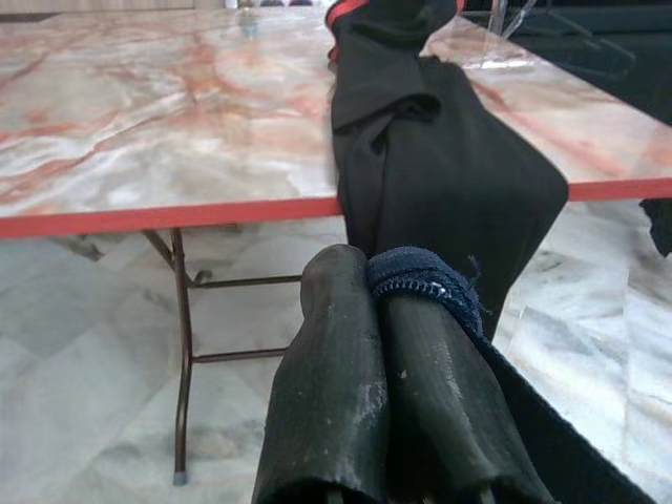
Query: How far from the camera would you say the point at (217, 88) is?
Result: 468 mm
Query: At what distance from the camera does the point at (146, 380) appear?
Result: 977 mm
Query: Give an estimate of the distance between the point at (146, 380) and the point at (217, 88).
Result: 766 mm
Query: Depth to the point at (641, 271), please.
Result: 1293 mm
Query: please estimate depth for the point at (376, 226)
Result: 297 mm
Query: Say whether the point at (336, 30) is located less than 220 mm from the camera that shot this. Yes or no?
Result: No
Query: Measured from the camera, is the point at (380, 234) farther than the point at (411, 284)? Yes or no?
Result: Yes
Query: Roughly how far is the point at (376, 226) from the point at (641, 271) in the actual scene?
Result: 1351 mm
